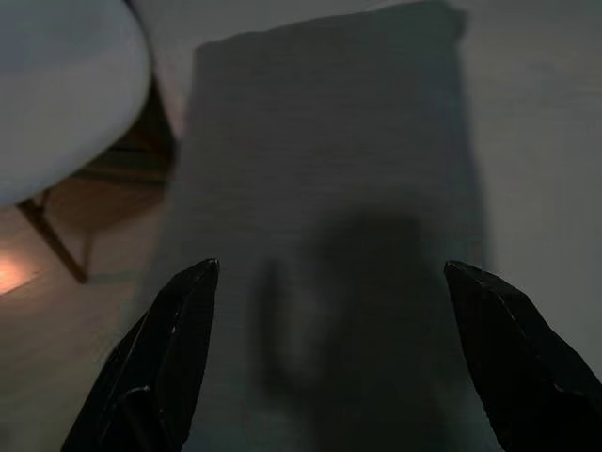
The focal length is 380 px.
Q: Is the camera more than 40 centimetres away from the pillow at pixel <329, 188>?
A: No.
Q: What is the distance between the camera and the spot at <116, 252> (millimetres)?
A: 872 millimetres.
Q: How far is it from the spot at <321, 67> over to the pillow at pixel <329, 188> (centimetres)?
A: 11.1 centimetres.
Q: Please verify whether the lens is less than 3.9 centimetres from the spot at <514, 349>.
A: No.
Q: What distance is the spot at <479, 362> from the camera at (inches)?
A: 3.6 inches.
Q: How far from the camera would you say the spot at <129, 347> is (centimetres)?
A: 7.4 centimetres.
